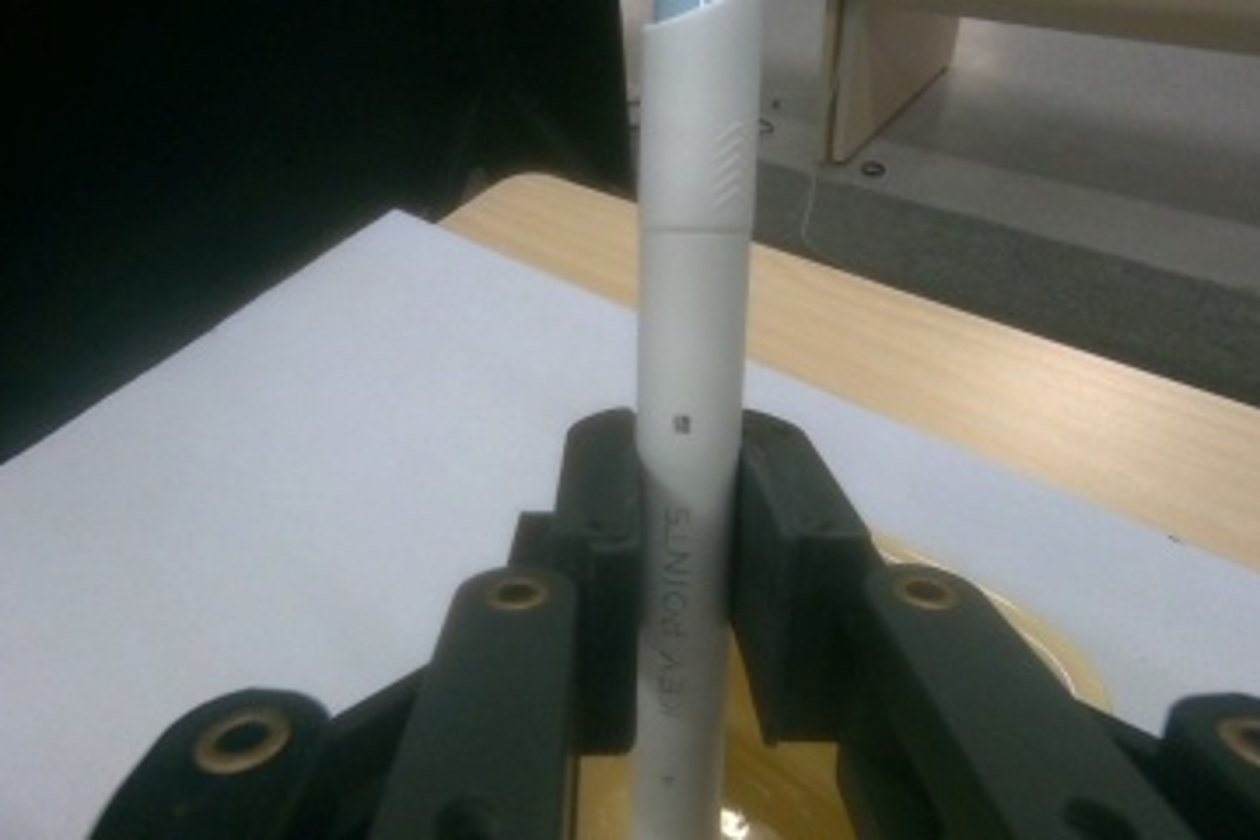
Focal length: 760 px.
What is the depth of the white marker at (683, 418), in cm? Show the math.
Actual size ~ 1.2 cm
Opposite edges: (634, 417), (739, 421)
Size in pixels = sqrt((739 - 634)**2 + (421 - 417)**2) = 105 px
Depth = focal length * actual size / size in pixels = 760 * 1.2 / 105 = 8.7 cm
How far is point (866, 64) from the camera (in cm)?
155.6
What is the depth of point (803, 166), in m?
1.684
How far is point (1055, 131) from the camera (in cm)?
167.2
